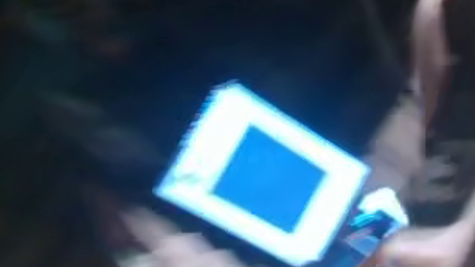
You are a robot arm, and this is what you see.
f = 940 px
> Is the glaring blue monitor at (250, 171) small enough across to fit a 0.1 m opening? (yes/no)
No.
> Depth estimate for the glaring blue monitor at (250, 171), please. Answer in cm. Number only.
252
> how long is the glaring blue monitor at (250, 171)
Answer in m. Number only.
0.48
